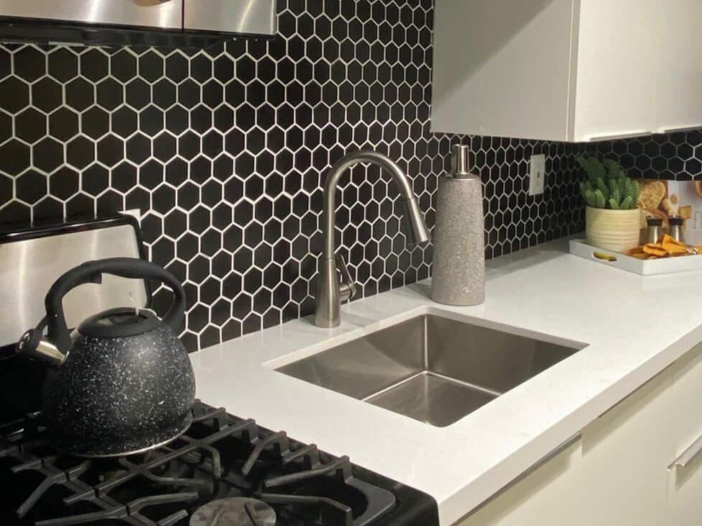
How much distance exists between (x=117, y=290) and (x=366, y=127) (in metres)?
0.72

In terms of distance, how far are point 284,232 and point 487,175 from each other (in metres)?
0.74

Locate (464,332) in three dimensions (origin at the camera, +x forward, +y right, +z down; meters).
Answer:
(1.68, 0.23, 0.13)

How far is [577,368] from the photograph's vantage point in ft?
4.55

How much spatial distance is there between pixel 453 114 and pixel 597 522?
2.95ft

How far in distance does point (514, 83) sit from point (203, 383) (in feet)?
3.07

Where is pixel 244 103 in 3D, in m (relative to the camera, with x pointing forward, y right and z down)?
(1.43, -0.19, -0.29)

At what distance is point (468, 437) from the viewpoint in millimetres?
1118

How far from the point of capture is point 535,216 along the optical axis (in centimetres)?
233

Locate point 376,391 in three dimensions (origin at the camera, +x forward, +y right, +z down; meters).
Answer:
(1.62, 0.05, 0.24)

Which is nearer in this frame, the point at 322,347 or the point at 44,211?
the point at 44,211

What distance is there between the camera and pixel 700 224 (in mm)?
2353

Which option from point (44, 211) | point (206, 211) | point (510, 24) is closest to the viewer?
point (44, 211)

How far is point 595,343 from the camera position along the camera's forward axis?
59.7 inches

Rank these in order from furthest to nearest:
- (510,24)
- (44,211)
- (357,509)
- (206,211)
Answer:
(510,24), (206,211), (44,211), (357,509)

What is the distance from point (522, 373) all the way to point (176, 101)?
841 mm

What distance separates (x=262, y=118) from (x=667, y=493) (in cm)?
110

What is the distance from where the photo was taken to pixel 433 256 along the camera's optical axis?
1.84 m

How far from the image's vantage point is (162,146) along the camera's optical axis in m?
1.30

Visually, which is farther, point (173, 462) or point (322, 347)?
point (322, 347)

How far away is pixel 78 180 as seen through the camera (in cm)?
120

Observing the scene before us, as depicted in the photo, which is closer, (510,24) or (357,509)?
(357,509)

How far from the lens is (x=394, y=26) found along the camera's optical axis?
1.73 metres
